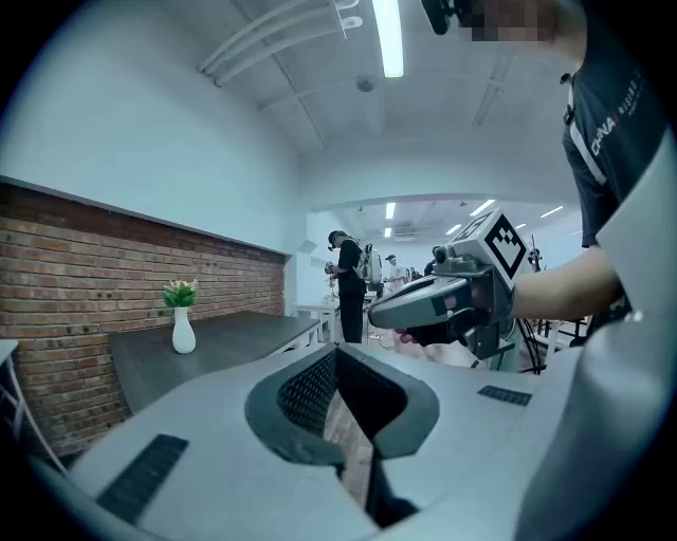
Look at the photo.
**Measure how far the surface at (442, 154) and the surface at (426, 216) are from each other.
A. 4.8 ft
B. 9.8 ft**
B

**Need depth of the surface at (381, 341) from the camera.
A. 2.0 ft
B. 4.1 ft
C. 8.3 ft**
C

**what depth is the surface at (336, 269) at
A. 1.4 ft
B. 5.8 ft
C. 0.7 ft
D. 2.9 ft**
B

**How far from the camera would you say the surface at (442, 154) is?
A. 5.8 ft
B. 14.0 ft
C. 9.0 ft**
A

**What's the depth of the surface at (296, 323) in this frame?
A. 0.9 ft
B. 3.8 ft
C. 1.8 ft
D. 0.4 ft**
B

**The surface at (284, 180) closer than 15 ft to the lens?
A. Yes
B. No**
A

